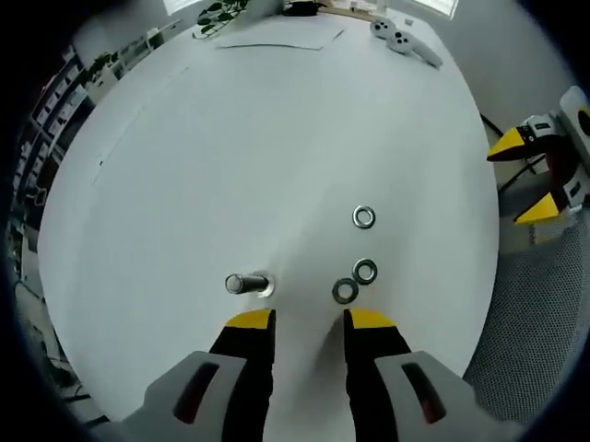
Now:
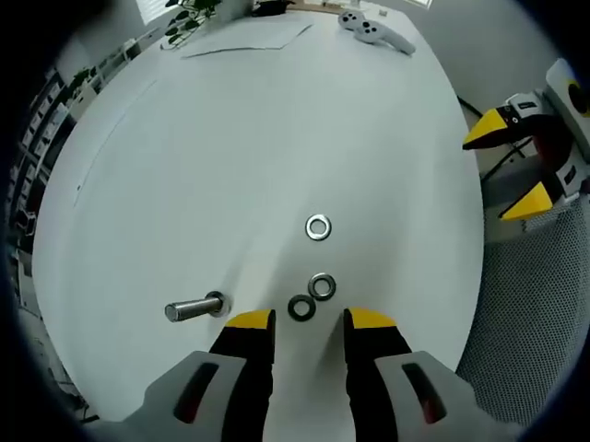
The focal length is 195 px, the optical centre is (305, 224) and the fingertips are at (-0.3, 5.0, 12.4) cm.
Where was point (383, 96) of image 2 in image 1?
[414, 105]
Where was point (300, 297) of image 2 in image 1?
[344, 280]
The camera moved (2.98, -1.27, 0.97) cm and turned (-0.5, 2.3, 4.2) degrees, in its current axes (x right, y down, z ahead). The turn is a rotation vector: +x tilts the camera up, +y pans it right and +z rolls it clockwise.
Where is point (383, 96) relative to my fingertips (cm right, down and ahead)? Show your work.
Same point in image 1: (414, 105)
Lens distortion: too large to triangulate
Estimated depth: about 19.1 cm
Right of the camera: about 9.9 cm
Down from the camera: about -16.0 cm
From the fingertips = (right, down, depth) - fingertips = (9.9, -16.0, 19.1) - (-0.3, 5.0, 12.4) = (10.2, -21.0, 6.7) cm
Would closing now pinch that exact spot? no
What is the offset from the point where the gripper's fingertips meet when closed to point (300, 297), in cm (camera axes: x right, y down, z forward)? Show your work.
Same point in image 1: (344, 280)
Lens distortion: small
With the camera's turn undone = (344, 280) rotated by (0.5, -2.3, -4.2) degrees = (340, 275)
Shift in x = 340 - 300 = 40 px
Pixels from centre = 340 - 305 = 35 px
Depth = (focal length * move right - pixels from centre * move ahead) / shift = (195 * 2.98 - 35 * 0.97) / 40 = (581.1 - 33.95) / 40 = 547.15 / 40 = 13.7 cm
Right of the camera: about -0.4 cm
Down from the camera: about 5.5 cm
From the fingertips = (right, down, depth) - fingertips = (-0.4, 5.5, 13.7) - (-0.3, 5.0, 12.4) = (-0.1, 0.5, 1.3) cm
Would closing now pinch that exact spot? maybe
